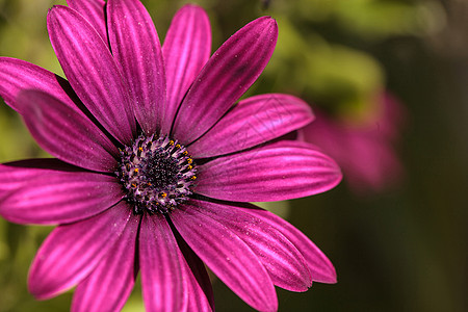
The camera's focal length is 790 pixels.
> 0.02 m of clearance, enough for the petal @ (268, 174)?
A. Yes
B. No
A. Yes
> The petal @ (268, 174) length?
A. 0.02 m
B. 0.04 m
A. 0.02 m
